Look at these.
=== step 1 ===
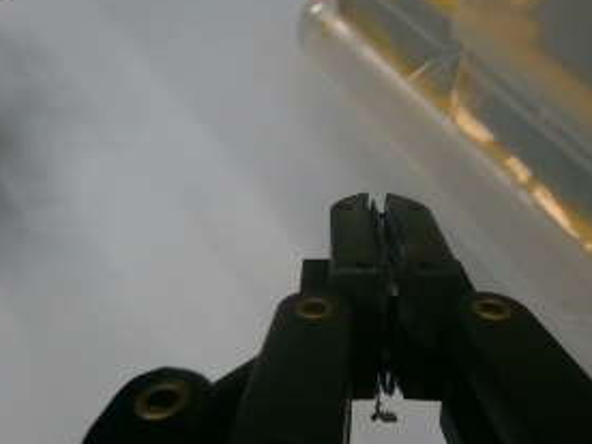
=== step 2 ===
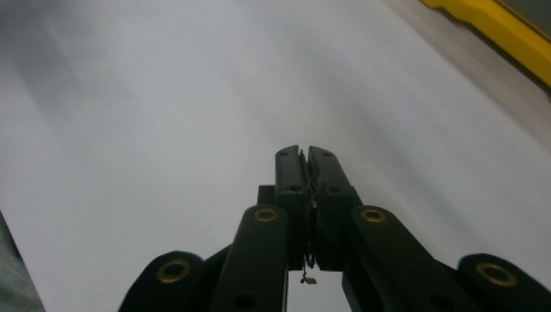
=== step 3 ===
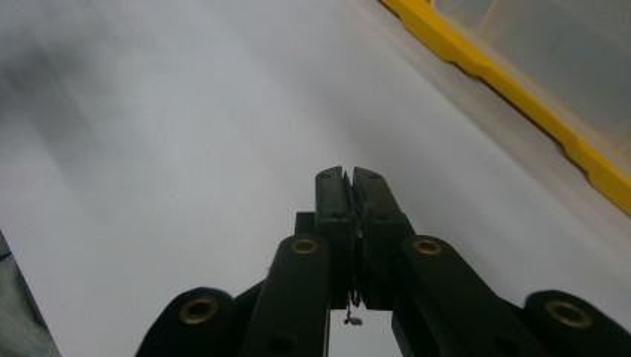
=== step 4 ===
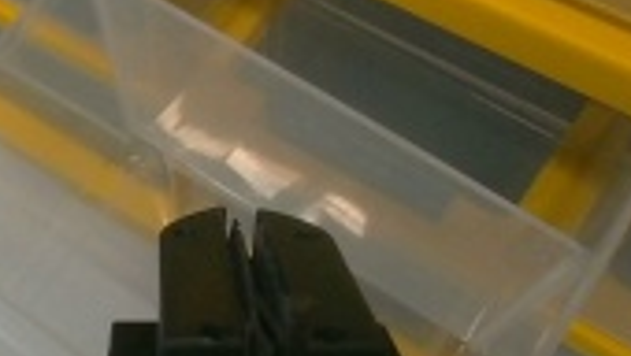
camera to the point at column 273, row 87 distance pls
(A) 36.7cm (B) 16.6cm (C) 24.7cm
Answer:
(B) 16.6cm
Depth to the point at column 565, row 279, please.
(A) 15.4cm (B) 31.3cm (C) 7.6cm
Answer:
(A) 15.4cm
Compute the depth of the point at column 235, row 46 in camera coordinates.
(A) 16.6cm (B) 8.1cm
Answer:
(A) 16.6cm
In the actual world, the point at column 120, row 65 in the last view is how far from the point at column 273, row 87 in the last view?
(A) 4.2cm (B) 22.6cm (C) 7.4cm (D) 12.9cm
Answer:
(A) 4.2cm
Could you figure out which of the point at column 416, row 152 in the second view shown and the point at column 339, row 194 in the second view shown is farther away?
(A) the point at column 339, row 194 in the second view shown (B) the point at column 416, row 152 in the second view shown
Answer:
(B) the point at column 416, row 152 in the second view shown
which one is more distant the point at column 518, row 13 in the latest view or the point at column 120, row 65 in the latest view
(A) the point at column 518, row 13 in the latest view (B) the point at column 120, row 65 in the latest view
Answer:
(B) the point at column 120, row 65 in the latest view
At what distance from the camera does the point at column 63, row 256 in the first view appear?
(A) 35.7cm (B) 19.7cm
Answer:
(A) 35.7cm
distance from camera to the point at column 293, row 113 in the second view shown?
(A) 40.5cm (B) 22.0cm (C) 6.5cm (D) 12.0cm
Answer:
(B) 22.0cm
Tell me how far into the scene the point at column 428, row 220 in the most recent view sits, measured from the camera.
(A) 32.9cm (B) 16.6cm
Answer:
(B) 16.6cm
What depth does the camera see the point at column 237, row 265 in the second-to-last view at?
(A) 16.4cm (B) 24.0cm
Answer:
(B) 24.0cm
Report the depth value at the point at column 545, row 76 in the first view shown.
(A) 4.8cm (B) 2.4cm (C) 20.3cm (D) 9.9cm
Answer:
(C) 20.3cm
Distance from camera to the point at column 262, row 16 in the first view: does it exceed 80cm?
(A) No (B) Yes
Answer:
(A) No
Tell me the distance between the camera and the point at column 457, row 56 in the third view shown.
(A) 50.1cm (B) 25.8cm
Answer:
(B) 25.8cm
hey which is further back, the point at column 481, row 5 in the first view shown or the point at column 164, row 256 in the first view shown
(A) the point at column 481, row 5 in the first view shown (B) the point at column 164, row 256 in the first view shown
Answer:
(B) the point at column 164, row 256 in the first view shown
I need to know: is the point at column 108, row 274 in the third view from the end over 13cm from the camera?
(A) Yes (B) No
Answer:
(A) Yes
